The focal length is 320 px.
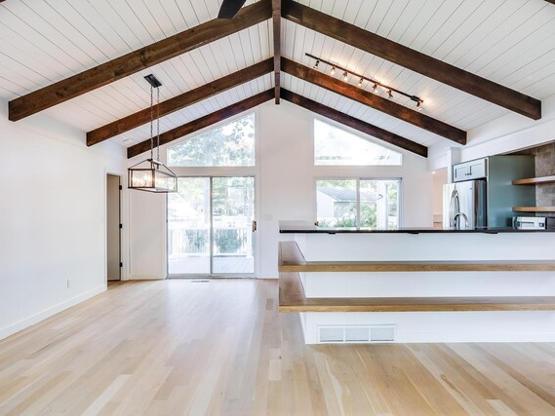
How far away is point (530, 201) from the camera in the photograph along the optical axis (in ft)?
14.0

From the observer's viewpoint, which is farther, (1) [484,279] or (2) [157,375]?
(1) [484,279]

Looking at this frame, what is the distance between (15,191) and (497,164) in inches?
230

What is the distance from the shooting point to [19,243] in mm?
3640

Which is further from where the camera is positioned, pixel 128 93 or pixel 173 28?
pixel 128 93

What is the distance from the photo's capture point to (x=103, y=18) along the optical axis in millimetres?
2836

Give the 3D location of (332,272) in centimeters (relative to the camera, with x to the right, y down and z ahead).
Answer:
(51, 61, 302)

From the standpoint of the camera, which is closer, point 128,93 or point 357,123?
point 128,93

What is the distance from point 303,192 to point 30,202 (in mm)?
4216

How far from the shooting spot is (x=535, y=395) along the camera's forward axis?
2238 millimetres

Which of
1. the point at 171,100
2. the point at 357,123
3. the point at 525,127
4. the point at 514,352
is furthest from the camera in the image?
the point at 357,123

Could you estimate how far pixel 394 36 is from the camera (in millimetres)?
3335

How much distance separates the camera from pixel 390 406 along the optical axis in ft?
6.99

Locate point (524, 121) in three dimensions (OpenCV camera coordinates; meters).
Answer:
(2.85, -1.00, 3.68)

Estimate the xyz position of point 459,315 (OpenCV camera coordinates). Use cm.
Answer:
(180, 106, 314)

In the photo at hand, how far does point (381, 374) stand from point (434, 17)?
313 centimetres

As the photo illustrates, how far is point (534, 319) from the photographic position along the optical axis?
3.13m

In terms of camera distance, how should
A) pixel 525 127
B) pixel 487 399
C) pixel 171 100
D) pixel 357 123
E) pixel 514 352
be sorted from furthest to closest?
pixel 357 123 → pixel 171 100 → pixel 525 127 → pixel 514 352 → pixel 487 399

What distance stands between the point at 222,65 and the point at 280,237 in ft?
10.7

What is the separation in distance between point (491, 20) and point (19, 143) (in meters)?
4.87

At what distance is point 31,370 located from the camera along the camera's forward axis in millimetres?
2704

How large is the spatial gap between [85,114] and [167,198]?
2289 mm

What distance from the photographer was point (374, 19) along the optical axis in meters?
3.20
